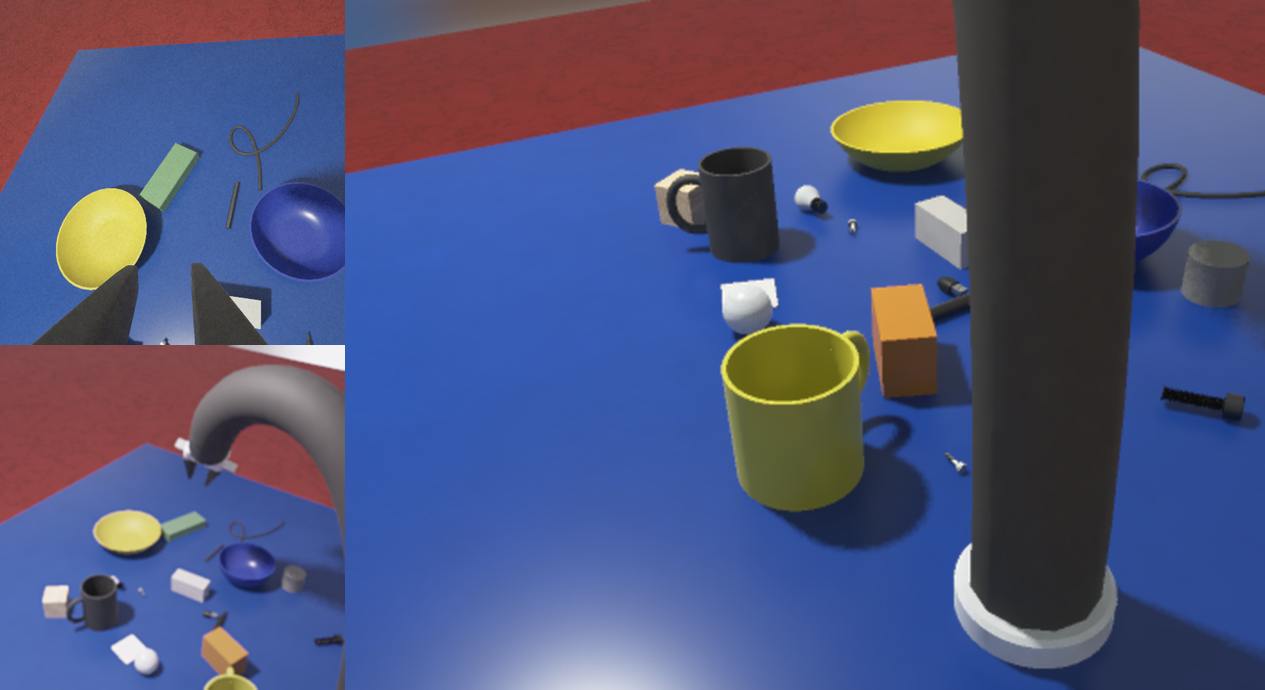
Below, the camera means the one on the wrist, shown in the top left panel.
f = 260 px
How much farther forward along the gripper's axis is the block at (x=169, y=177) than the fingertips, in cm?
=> Around 31.9 cm forward.
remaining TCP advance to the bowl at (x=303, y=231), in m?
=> 0.233 m.
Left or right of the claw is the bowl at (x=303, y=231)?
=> Right, no doubt.
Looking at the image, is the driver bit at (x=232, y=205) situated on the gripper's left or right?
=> Right, no doubt.
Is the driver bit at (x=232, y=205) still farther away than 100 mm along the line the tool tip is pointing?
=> yep
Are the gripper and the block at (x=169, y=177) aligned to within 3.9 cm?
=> yep
